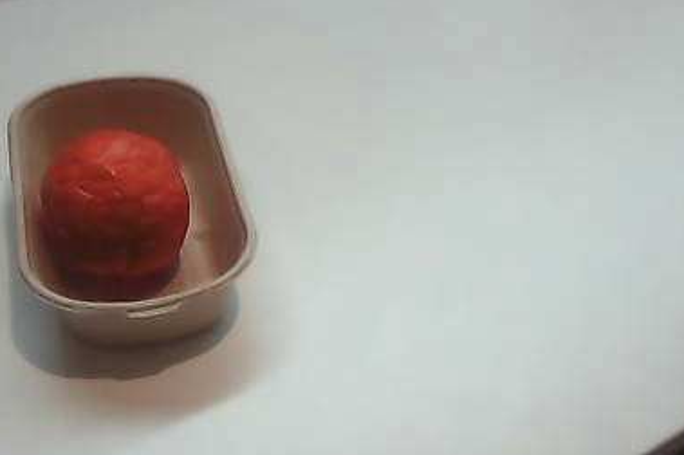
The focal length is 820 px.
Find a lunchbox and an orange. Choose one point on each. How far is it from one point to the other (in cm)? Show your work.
Lunchbox: at (233, 268), depth ≈ 38.1 cm
Orange: at (112, 204), depth ≈ 38.7 cm
Gap across the image ≈ 6.5 cm
Depth gap = 38.7 - 38.1 = 0.6 cm
Straight-line distance = √(gap across the image² + depth gap²) = √(6.5² + 0.6²) = 6.5 cm
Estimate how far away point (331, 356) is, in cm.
41.4
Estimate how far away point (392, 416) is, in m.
0.390
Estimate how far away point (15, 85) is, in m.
0.561
